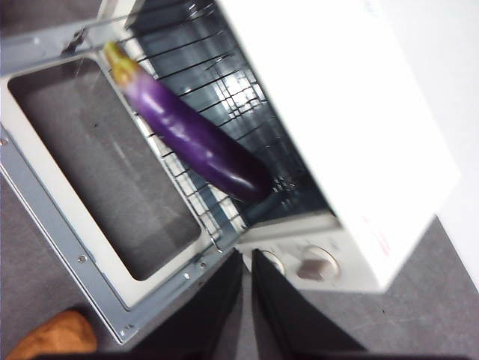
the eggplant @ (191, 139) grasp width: 0.041 m
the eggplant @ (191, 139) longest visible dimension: 0.182 m
